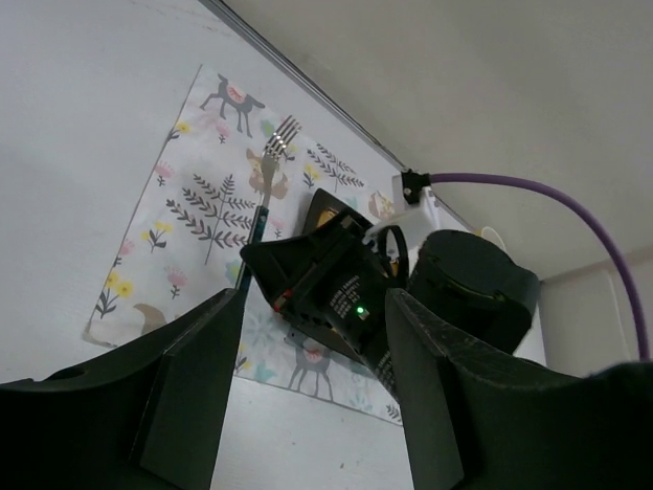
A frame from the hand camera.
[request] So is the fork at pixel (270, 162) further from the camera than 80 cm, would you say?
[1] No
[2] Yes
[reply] 1
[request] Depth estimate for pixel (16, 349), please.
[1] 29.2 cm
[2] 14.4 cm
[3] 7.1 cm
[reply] 1
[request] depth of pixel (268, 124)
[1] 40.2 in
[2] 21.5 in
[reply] 2
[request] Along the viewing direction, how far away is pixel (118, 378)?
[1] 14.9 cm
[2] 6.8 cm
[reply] 2
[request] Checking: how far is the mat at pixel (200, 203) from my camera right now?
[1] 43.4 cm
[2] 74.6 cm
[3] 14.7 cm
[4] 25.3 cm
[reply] 1
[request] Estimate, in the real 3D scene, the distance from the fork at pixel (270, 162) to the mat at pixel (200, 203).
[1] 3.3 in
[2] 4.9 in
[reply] 2
